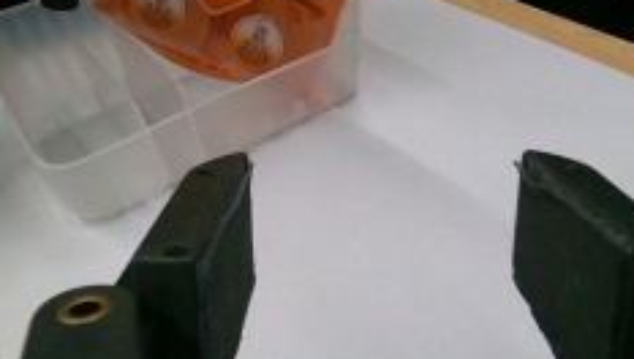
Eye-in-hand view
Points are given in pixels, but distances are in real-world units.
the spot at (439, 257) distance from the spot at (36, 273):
22.0 cm
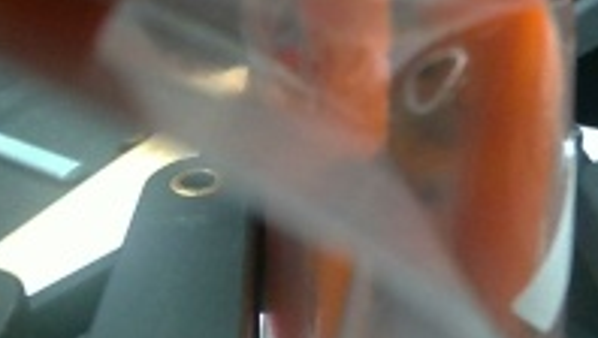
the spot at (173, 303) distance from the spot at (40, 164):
182.4 cm
